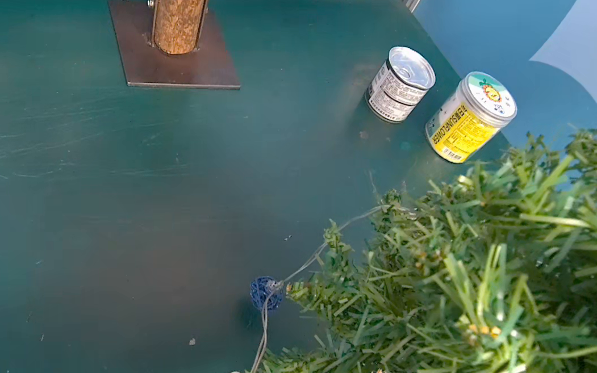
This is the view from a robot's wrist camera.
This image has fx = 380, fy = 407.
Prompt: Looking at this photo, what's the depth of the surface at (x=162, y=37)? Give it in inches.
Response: Estimated at 18.7 in.

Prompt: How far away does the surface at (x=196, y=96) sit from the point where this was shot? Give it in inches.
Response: 18.5 in.

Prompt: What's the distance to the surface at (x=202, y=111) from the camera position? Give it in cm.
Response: Close to 46.0 cm.

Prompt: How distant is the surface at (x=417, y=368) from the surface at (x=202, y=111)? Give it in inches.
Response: approx 15.3 in

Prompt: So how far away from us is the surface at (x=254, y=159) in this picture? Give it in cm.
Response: The depth is 45.2 cm.

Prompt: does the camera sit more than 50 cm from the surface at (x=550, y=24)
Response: Yes.

